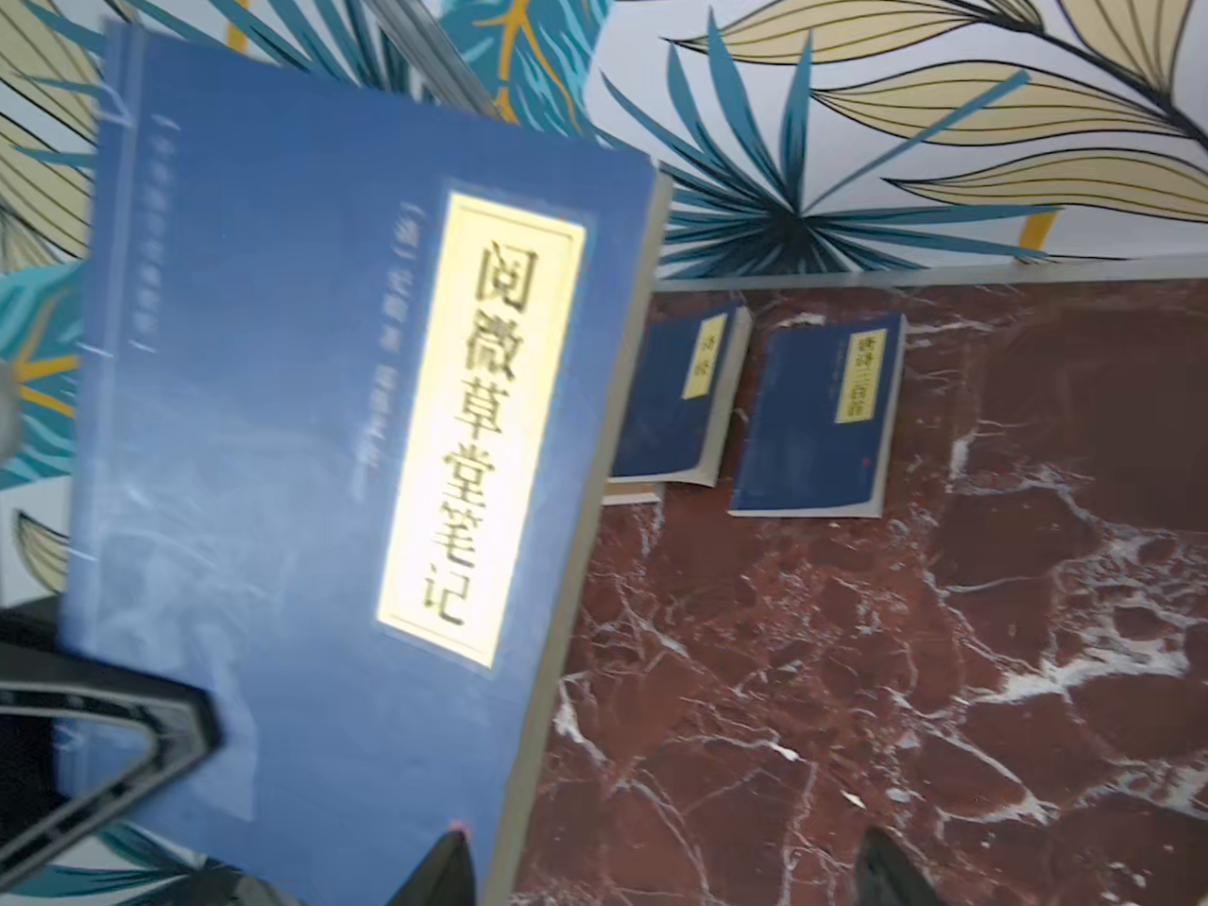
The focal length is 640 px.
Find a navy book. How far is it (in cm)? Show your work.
Pixel: (346, 449)
Endpoints: (220, 859), (394, 96)
Apparent size = √((394 - 220)² + (859 - 96)²) = 783 px
True size ≈ 18.5 cm
Distance from the camera = focal length × true size / apparent size = 640 × 18.5 / 783 = 15.1 cm
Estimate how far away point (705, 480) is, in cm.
58.4
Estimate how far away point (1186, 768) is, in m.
0.34
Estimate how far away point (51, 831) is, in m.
0.16
